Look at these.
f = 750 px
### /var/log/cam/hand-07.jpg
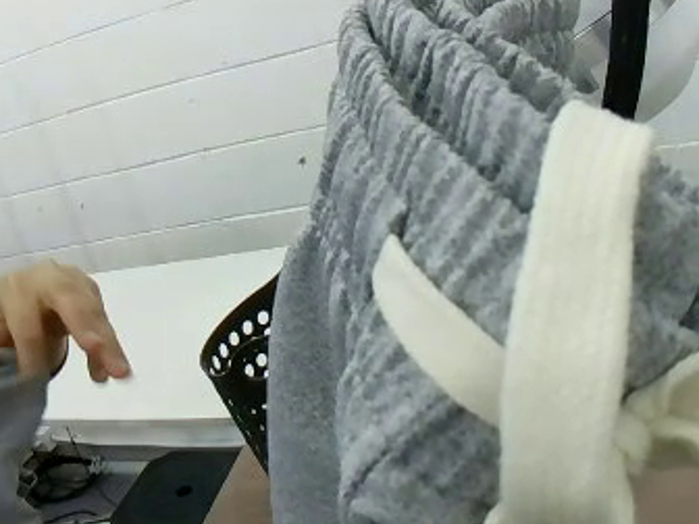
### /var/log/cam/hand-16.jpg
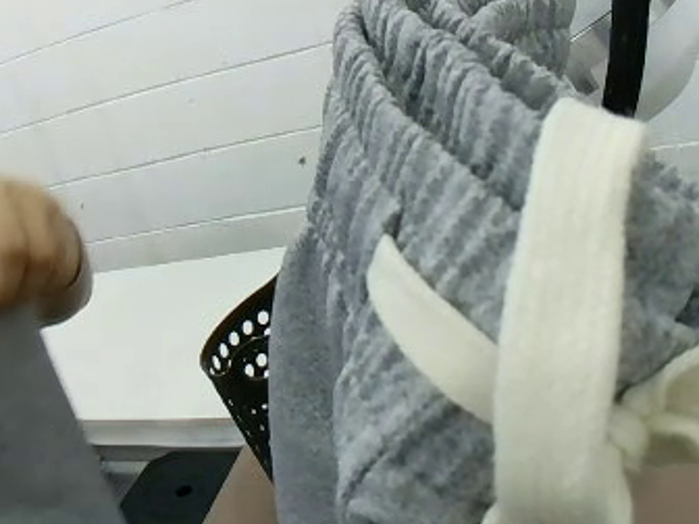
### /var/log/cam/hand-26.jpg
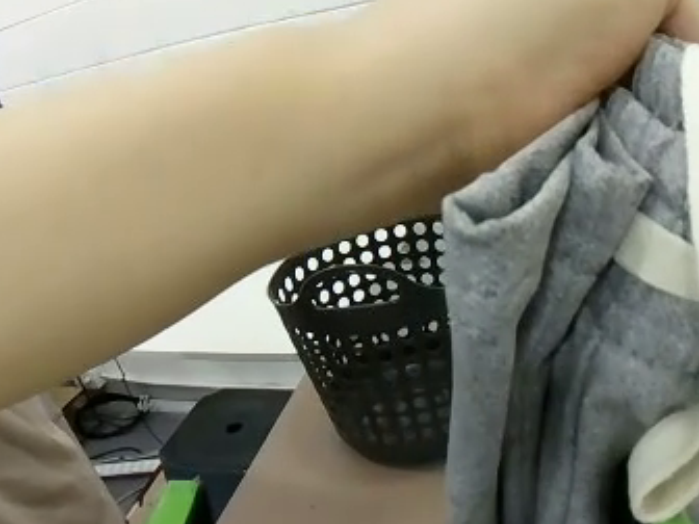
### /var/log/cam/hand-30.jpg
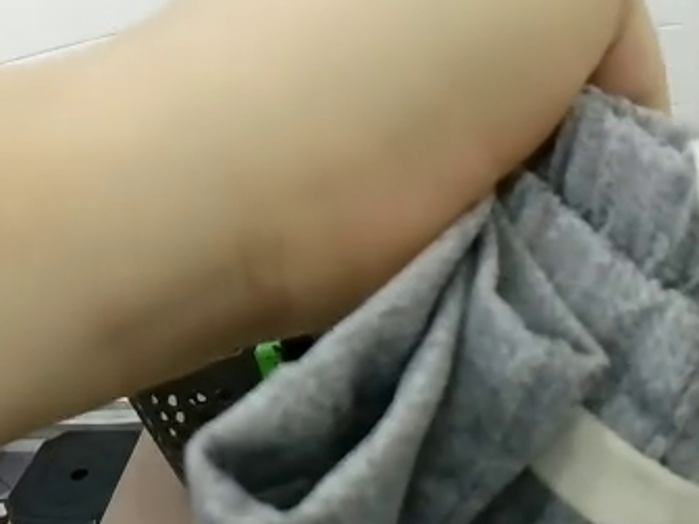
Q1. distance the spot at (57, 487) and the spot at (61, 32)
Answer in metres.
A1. 1.06 meters or so.

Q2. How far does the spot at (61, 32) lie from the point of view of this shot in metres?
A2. Close to 1.66 meters.

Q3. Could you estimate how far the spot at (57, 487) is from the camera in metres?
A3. Depth: 1.22 meters.

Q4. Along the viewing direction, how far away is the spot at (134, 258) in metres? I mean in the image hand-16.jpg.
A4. Estimated at 2.05 meters.

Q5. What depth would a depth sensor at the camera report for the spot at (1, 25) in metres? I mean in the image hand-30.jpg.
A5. Approximately 1.66 meters.

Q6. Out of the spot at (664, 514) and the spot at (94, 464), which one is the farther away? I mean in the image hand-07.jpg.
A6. That's the spot at (94, 464).

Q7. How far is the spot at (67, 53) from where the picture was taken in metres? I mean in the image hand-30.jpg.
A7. That's 1.68 meters.

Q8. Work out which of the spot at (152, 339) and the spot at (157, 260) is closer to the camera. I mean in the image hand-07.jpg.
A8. The spot at (152, 339) is nearer.

